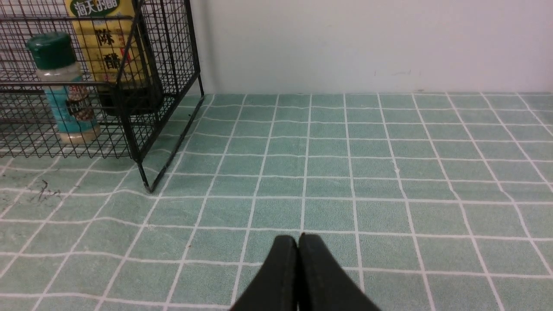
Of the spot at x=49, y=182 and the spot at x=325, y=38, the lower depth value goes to the spot at x=49, y=182.
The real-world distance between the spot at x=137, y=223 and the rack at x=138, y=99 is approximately 5 inches.
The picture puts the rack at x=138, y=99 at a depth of 16 inches.
